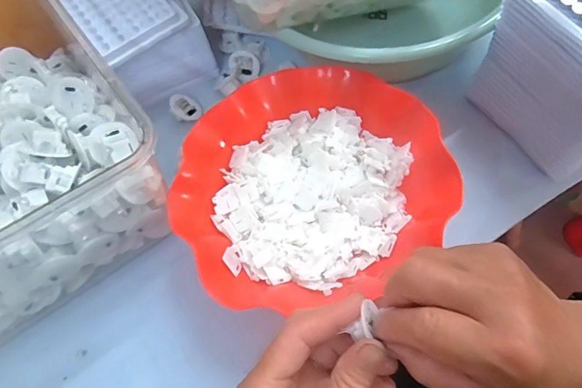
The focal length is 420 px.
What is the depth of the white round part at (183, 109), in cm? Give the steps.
Edge pixels: (169, 107), (201, 107)
Actual span ≈ 3.4 cm
Span in pixels = 201 - 169 = 32 px
Depth = focal length × actual span / span in pixels = 420 × 3.4 / 32 = 44.6 cm
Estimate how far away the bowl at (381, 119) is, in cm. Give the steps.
Edge pixels: (169, 189), (462, 189)
Actual span ≈ 25.6 cm
Span in pixels = 462 - 169 = 293 px
Depth = focal length × actual span / span in pixels = 420 × 25.6 / 293 = 36.7 cm
